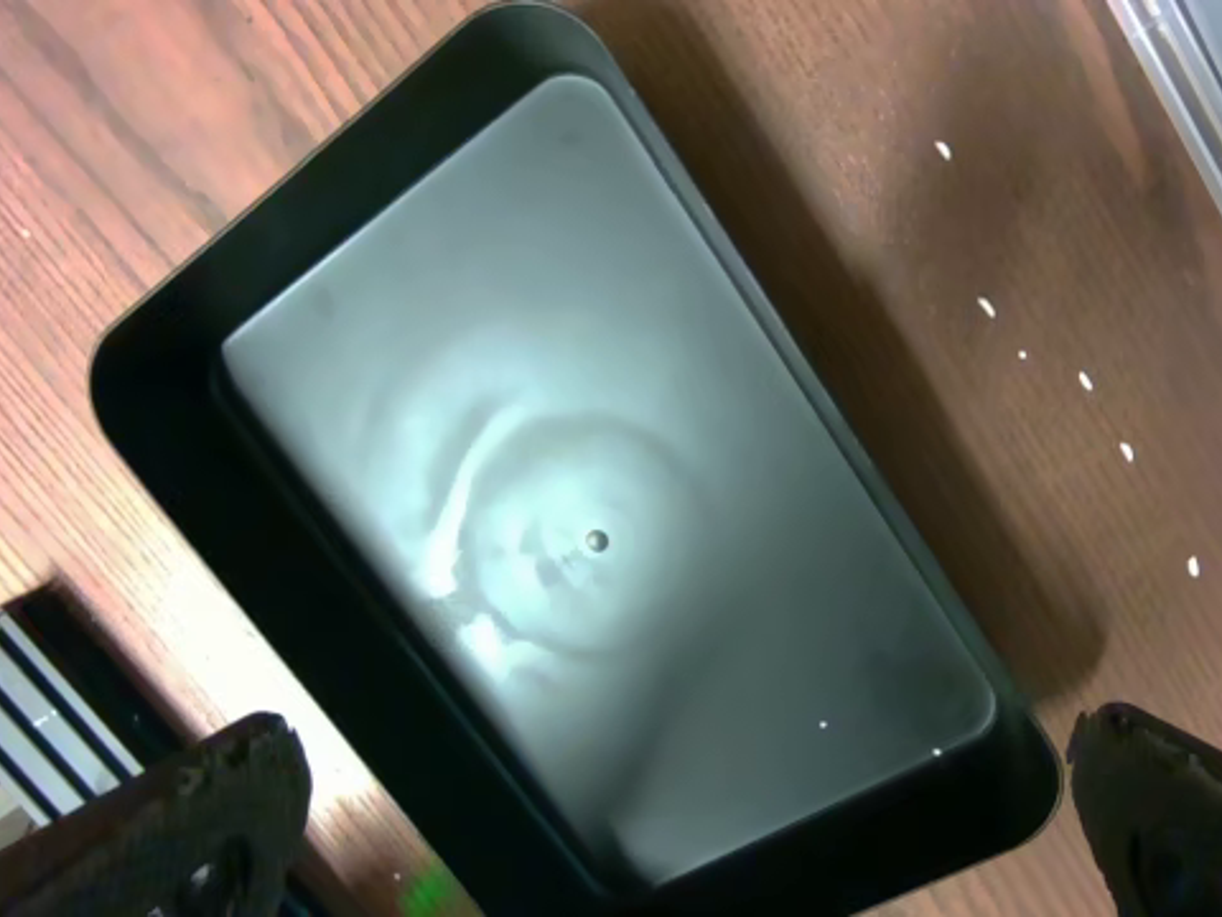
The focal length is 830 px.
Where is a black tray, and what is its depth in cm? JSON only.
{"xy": [164, 383], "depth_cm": 26.5}
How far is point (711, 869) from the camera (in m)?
0.300
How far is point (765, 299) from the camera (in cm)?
23.0
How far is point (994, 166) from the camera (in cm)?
23.3
